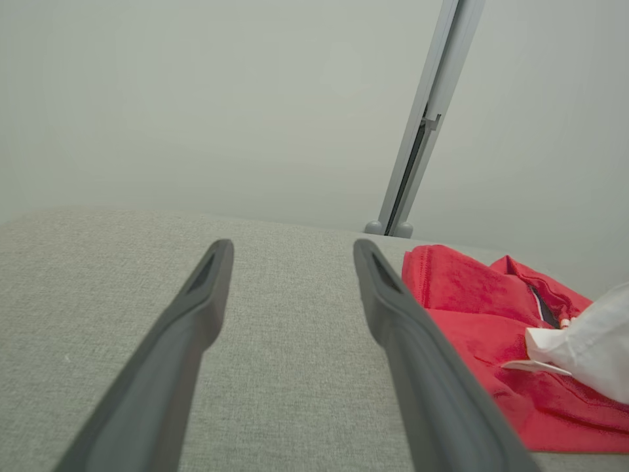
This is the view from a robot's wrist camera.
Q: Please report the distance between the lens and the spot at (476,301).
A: Around 268 millimetres.
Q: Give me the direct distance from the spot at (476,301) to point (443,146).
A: Around 552 millimetres.
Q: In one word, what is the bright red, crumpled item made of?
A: Fabric
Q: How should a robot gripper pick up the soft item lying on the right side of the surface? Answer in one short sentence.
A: Pinch a raised fold of the fabric gently and lift it slowly.
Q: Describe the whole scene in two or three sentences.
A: Two grey gripper fingers reach over a speckled grey surface that is mostly empty. On the right lies a crumpled heap of red fabric with something white on top of it. Behind the surface is a plain pale wall or panel with a slanted metallic post.
